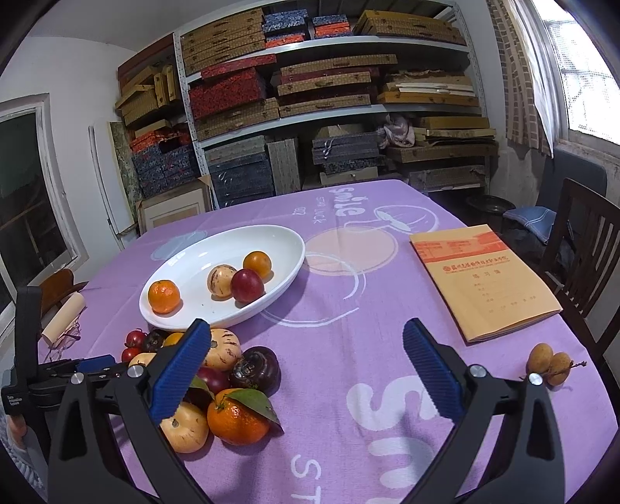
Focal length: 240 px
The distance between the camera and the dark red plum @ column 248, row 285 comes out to twenty-six centimetres.
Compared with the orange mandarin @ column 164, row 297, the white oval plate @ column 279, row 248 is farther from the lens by eleven centimetres.
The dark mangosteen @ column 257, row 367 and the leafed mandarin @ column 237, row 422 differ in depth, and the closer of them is the leafed mandarin.
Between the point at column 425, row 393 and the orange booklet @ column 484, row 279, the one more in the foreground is the point at column 425, row 393.
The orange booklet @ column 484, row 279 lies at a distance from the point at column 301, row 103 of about one hundred thirty-one centimetres.
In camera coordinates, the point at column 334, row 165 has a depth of one hundred thirty-two centimetres.
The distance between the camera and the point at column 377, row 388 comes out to sixteen centimetres.
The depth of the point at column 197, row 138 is one hundred twenty-five centimetres.
